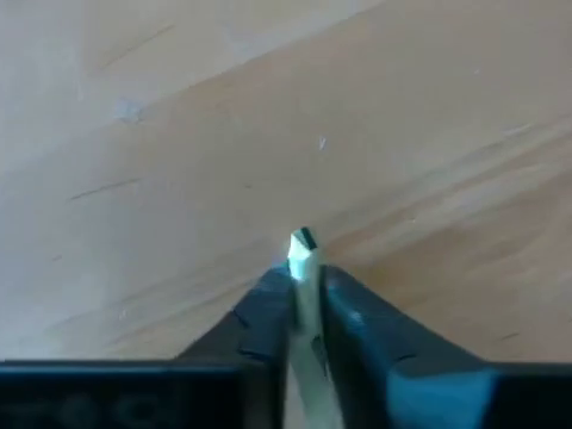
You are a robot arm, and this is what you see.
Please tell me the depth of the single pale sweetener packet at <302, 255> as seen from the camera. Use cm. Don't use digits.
Ten centimetres.
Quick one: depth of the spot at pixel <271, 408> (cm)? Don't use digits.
Six centimetres.
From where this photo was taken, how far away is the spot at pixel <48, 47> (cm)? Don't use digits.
Ten centimetres.
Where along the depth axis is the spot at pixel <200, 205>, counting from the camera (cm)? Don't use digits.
Ten centimetres.
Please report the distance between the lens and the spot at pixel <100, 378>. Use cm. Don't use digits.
Three centimetres.
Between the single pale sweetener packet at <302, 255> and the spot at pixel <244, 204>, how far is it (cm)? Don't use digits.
Two centimetres.
